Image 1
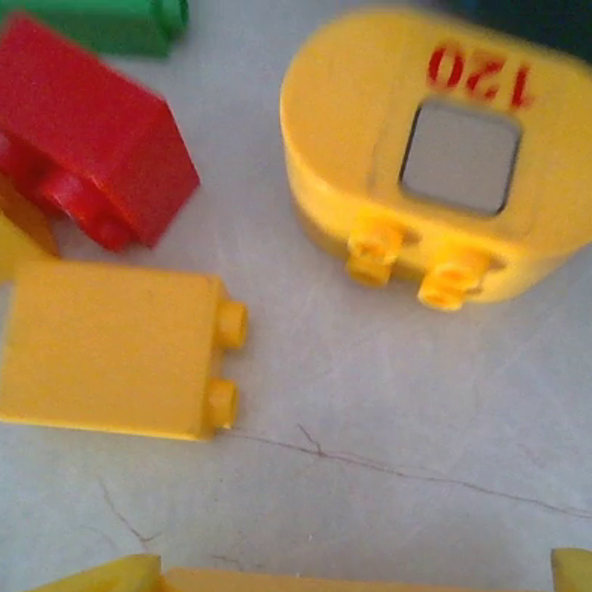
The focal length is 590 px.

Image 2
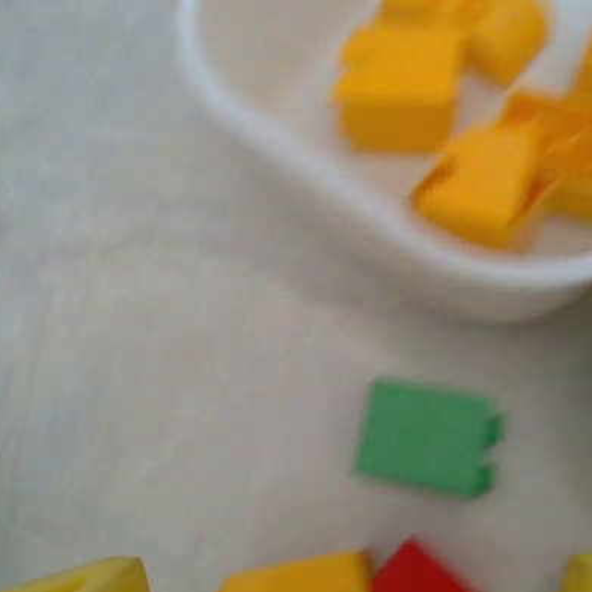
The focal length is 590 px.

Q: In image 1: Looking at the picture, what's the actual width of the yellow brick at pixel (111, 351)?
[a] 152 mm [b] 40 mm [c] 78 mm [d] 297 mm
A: [b] 40 mm
